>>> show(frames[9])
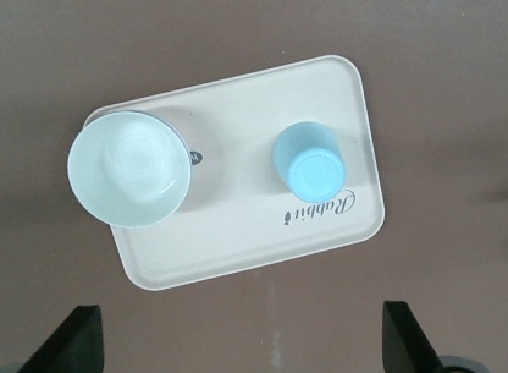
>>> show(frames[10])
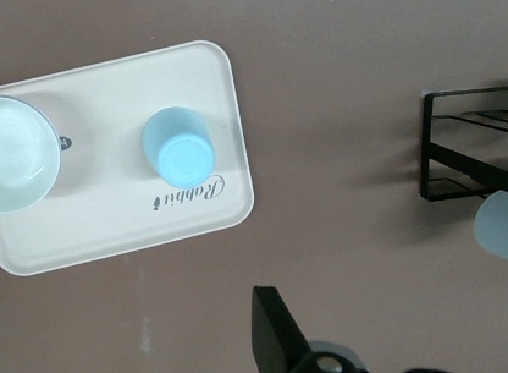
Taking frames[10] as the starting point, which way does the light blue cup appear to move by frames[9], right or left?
right
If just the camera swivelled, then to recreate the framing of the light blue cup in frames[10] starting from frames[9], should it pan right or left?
right
